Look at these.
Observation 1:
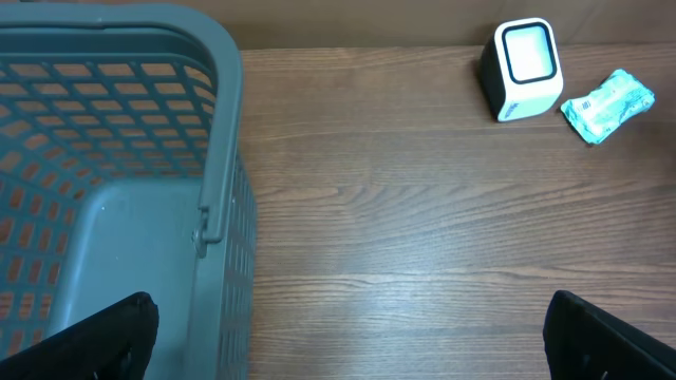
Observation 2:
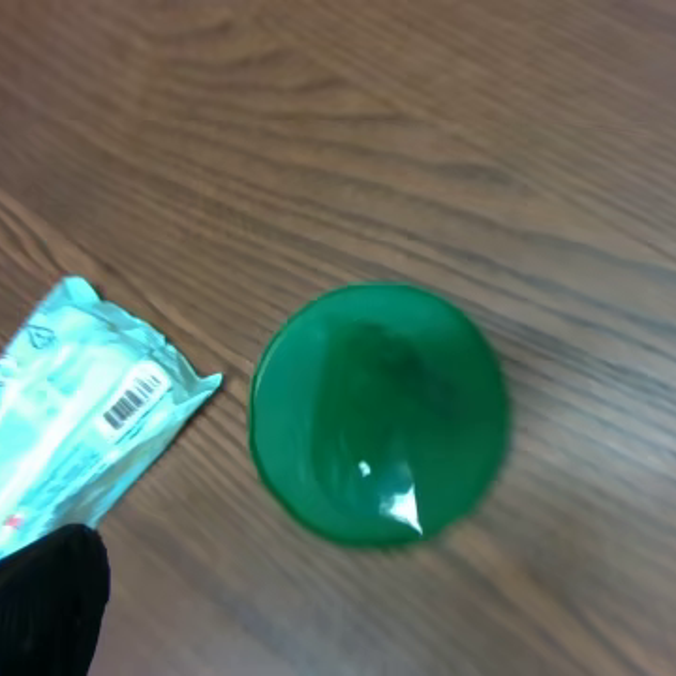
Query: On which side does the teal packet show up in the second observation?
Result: Left.
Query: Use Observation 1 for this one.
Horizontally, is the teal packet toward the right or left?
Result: Right.
